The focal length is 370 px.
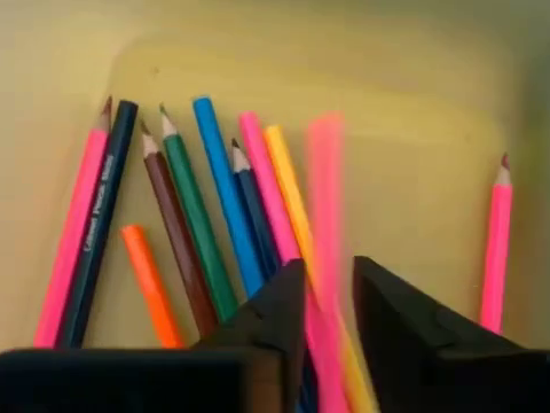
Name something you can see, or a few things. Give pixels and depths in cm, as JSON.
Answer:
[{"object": "blurred pink pencil", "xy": [323, 182], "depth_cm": 14.4}, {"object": "pencils", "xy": [196, 218], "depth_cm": 13.6}]

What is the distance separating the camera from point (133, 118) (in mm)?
146

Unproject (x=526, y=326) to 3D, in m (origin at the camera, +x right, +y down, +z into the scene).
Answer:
(0.092, 0.044, 0.131)

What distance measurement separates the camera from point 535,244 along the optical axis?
0.441ft

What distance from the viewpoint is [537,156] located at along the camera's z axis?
0.455 ft

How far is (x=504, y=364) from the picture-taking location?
0.041 metres

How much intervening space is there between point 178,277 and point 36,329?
0.053 metres

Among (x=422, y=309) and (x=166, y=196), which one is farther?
(x=166, y=196)

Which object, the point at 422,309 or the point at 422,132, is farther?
the point at 422,132

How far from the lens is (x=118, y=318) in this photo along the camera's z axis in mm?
136

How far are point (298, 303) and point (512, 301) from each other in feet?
0.341

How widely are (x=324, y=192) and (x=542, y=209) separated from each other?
8.2cm

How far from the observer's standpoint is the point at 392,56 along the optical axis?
0.495ft

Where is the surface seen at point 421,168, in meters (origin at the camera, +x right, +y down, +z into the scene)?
(0.059, -0.015, 0.147)

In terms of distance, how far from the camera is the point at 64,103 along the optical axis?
0.151 meters

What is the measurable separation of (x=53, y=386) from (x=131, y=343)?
10.7 cm

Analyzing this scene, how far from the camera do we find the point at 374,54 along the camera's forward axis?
0.151m
